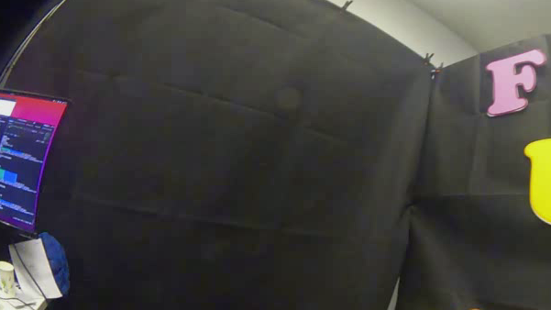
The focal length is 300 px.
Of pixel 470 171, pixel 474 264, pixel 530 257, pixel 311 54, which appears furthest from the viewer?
pixel 311 54

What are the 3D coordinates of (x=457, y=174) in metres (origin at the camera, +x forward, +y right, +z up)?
(0.866, 0.599, -0.058)

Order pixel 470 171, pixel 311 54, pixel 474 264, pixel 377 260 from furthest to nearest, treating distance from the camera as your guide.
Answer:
pixel 311 54 > pixel 377 260 > pixel 470 171 > pixel 474 264

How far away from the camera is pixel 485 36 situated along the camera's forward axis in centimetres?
208.6

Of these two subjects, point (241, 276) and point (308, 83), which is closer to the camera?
point (241, 276)

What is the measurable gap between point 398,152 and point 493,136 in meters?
0.36

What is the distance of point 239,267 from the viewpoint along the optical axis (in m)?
0.80

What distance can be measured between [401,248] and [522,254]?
454 millimetres

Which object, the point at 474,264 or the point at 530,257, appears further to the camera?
the point at 474,264

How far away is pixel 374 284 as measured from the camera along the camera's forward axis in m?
0.88

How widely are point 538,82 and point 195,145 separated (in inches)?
43.34

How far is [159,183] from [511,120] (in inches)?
42.59

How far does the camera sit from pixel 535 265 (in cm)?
48.8

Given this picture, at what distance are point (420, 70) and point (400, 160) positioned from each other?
1.880 ft

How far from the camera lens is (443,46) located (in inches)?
81.58

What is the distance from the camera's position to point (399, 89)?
1.15 m

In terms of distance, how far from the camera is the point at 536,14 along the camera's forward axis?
1524mm

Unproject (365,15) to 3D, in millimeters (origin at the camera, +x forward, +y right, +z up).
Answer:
(1869, 494, 1158)

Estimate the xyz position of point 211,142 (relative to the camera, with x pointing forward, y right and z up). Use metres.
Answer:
(0.851, -0.186, 0.046)

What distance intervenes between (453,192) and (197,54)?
985 millimetres

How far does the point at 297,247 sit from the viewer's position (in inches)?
33.88

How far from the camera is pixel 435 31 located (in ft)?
6.91

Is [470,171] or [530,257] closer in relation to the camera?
[530,257]
